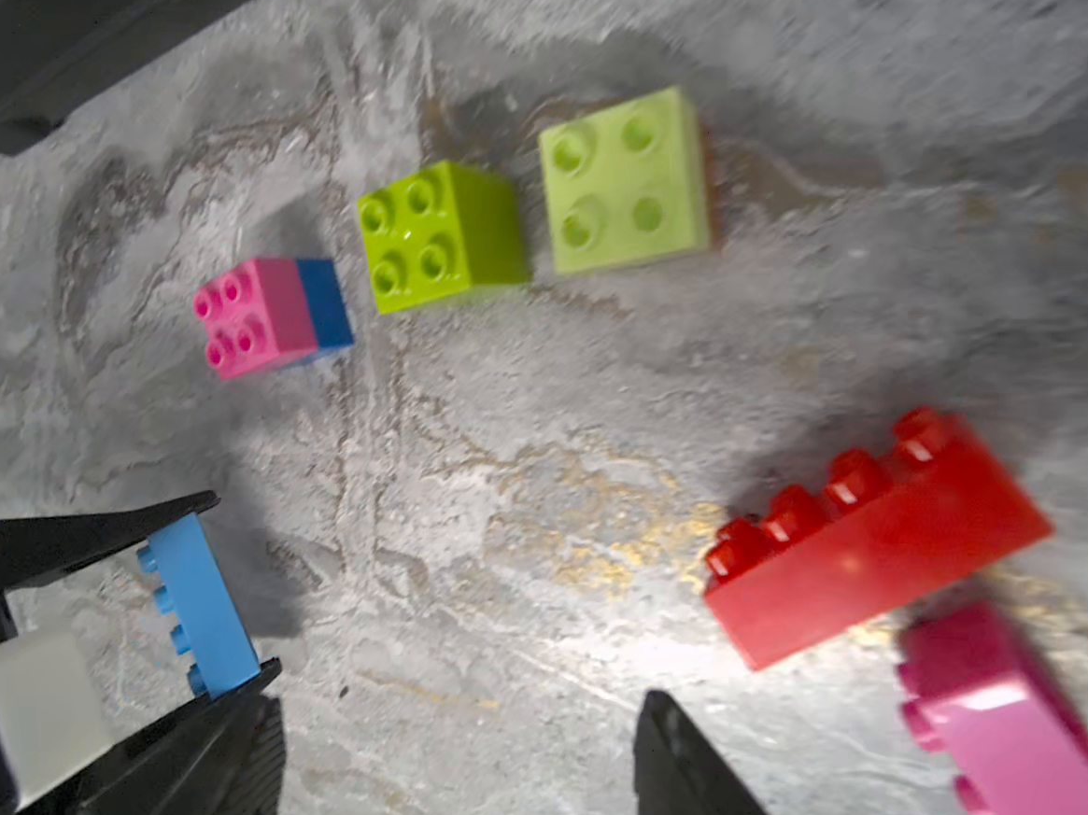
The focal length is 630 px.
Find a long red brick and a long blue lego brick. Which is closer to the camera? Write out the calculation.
Long red brick: pixel (873, 538), depth ≈ 12.6 cm
Long blue lego brick: pixel (198, 606), depth ≈ 24.5 cm
Comparison: 12.6 < 24.5
Closer: long red brick
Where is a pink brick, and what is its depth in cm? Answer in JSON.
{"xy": [1020, 748], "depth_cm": 11.8}
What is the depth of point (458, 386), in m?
0.212
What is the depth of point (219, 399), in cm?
27.8
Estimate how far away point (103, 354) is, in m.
0.322
